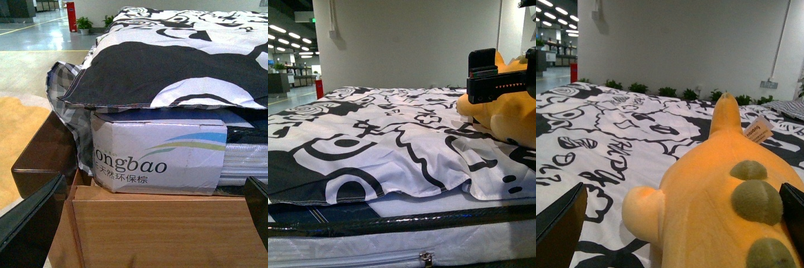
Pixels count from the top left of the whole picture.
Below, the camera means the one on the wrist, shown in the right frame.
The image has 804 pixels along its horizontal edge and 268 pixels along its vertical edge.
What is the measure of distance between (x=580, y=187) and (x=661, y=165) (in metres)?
0.343

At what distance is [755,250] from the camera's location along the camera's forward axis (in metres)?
0.087

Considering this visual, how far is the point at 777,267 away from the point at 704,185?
0.056m

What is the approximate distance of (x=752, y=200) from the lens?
97 mm

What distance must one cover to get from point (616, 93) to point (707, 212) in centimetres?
113.8

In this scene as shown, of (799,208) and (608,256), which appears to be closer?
(799,208)

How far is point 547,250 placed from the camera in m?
0.070

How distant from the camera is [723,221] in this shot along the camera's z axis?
0.102m

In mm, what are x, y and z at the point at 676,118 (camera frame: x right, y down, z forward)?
(24, -55, 825)

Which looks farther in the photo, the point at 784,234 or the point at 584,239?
the point at 584,239

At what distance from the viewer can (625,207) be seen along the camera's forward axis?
0.185 metres

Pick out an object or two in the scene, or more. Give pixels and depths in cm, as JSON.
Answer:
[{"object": "plush toy", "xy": [709, 214], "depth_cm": 11.0}]

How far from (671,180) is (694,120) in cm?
63.9

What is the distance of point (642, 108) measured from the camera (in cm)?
90.1

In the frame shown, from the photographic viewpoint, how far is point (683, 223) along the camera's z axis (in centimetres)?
11.9

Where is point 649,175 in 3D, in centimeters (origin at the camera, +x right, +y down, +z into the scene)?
(-3.3, 6.9, 38.5)

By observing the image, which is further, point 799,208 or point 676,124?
point 676,124

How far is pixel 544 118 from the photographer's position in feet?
2.066
